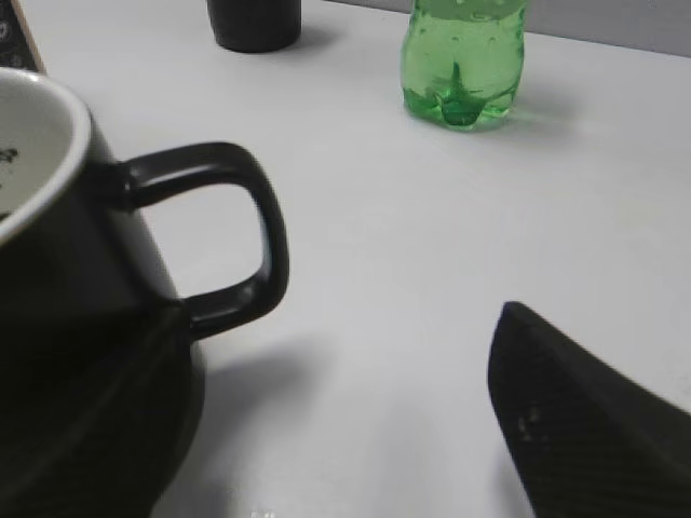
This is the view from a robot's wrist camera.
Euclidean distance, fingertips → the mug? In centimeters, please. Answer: 5.4 centimetres away.
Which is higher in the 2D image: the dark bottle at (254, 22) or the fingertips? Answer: The dark bottle at (254, 22) is higher in the 2D image.
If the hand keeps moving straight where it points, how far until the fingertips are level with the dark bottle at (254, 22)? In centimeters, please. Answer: 26.0 centimetres from the fingertips.
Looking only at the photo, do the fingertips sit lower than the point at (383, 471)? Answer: No.
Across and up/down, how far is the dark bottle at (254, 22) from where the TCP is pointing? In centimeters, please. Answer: Go 5.0 centimetres to the left and 5.9 centimetres up.
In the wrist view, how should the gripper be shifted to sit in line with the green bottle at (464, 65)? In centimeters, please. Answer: You'd go 6.1 centimetres to the right and 4.4 centimetres up.
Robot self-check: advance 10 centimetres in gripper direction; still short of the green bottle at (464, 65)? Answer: Yes
